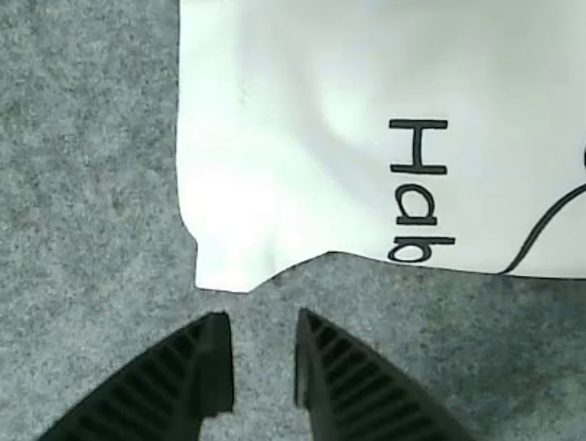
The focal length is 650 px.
(1) If I'm looking through this camera, how far away is the spot at pixel (82, 187) (m)?
Solution: Around 0.213 meters
(2) Determine whether the spot at pixel (225, 250) is positioned at a distance of less than 0.09 meters from the camera. Reply YES or NO.
Solution: NO
(3) How far away does the spot at pixel (106, 26) sit from the point where this was shot (m)?
Solution: Around 0.197 meters
(4) Range to the spot at pixel (142, 193) (m)?
Solution: Around 0.214 meters
(5) Is the spot at pixel (377, 200) or the spot at pixel (560, 440) the nearer one?
Solution: The spot at pixel (377, 200)
(6) How much distance lies between the spot at pixel (377, 200) and the spot at pixel (225, 250), point to point (m)?
Solution: Around 0.053 meters
(7) How far is the spot at pixel (22, 422) from where the picture was taken (m)?
Solution: Around 0.243 meters
